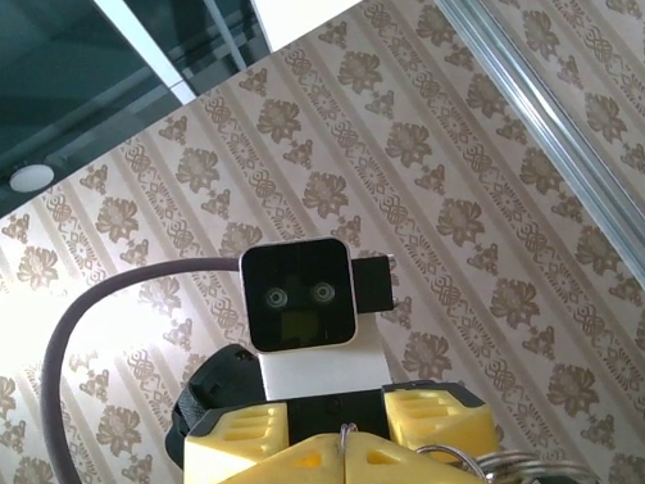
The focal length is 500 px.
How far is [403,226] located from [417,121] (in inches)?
6.28

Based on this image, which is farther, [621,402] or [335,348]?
[621,402]

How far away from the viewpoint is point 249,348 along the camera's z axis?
2.309ft

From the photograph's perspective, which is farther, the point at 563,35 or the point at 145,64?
the point at 145,64

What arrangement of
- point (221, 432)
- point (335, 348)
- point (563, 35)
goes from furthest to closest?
point (563, 35), point (335, 348), point (221, 432)

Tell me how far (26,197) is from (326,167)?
9.338 feet

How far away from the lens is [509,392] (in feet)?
2.124

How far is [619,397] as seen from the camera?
2.088 feet

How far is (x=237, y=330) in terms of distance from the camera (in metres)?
0.709

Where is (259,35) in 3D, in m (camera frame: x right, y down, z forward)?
(-0.376, -1.238, 3.072)

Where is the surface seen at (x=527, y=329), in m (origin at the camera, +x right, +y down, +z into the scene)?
(0.280, 0.119, 0.668)

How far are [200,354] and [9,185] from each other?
2.881 metres

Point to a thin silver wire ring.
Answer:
(344,434)

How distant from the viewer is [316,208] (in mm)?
732

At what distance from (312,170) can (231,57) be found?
2566mm

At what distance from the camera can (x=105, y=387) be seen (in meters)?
0.713

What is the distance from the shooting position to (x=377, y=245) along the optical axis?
0.712 meters

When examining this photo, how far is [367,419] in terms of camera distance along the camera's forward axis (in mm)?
177
